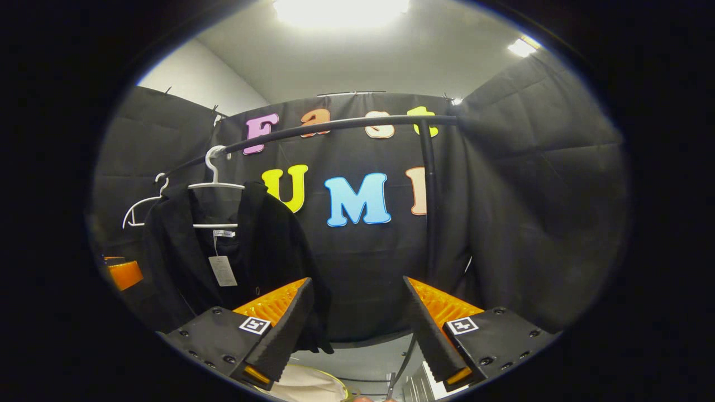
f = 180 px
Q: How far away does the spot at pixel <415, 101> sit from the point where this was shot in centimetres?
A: 106.5 centimetres.
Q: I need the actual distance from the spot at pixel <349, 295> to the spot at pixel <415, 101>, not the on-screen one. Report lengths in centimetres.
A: 152.8 centimetres.
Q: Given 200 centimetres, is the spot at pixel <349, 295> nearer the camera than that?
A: Yes.
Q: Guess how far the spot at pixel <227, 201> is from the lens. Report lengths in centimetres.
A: 92.6 centimetres.
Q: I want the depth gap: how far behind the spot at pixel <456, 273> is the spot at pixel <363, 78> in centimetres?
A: 140.3 centimetres.
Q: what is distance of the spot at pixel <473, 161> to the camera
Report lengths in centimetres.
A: 87.2 centimetres.
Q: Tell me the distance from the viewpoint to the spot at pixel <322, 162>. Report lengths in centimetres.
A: 102.0 centimetres.
